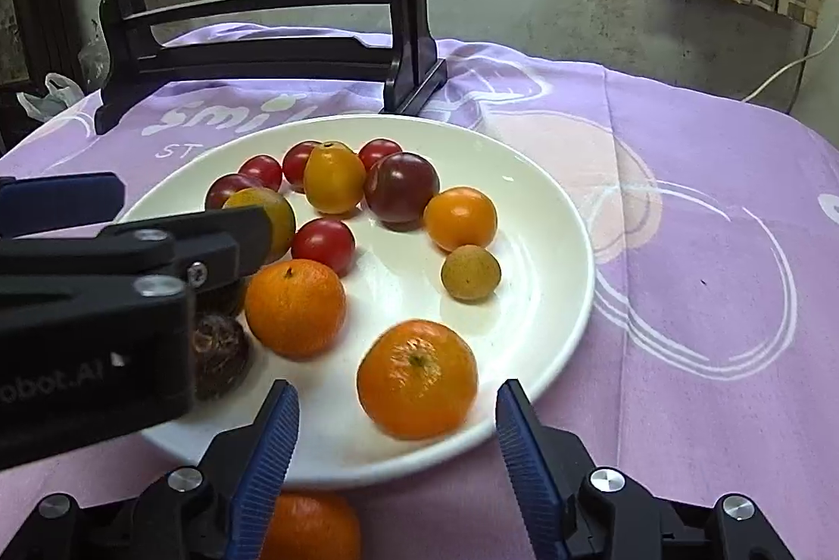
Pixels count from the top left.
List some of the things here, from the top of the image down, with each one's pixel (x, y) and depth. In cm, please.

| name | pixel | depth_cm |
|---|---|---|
| white plastic bag | [63, 92] | 89.3 |
| red cherry tomato | [375, 150] | 28.0 |
| red cherry tomato | [294, 164] | 28.1 |
| red cherry tomato | [266, 169] | 27.7 |
| yellow cherry tomato | [334, 177] | 25.2 |
| dark brown wrinkled fruit | [398, 189] | 24.4 |
| red cherry tomato | [329, 242] | 22.3 |
| white plate | [538, 315] | 20.0 |
| dark brown wrinkled fruit | [220, 347] | 18.1 |

